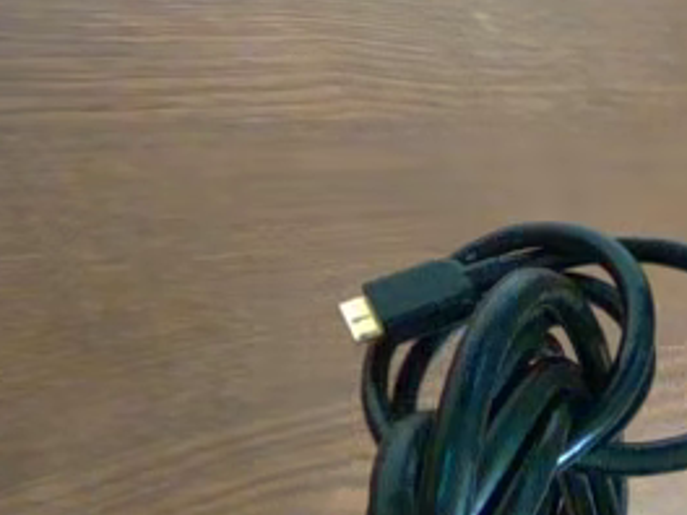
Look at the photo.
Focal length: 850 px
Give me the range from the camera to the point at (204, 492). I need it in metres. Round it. The point at (204, 492) sits about 0.30 m away.
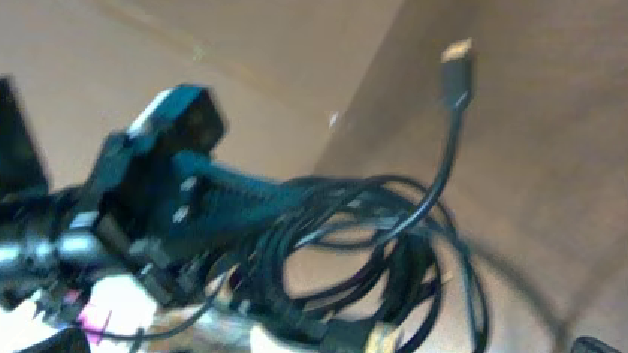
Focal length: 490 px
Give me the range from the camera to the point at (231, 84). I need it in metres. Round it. The point at (231, 84) sits about 0.83 m away.
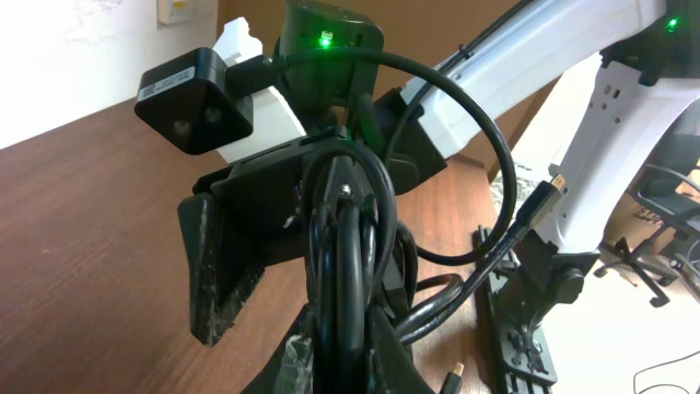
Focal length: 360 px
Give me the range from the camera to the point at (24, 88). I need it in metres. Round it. The point at (24, 88) sits about 0.51 m away.
